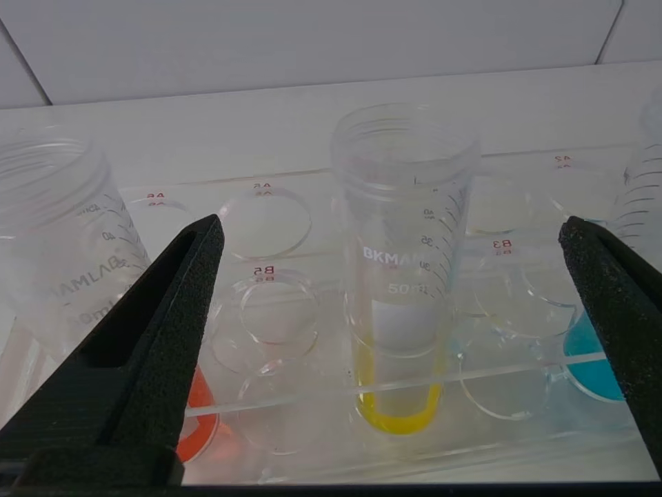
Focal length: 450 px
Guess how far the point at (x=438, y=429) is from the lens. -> ~16.9 centimetres.
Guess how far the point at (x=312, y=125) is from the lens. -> ~28.4 centimetres.
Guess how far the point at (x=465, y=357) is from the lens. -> ~18.4 centimetres.
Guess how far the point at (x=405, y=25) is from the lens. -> ~28.2 centimetres.
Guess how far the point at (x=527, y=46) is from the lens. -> ~29.8 centimetres.
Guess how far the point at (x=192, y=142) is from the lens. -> ~27.8 centimetres.
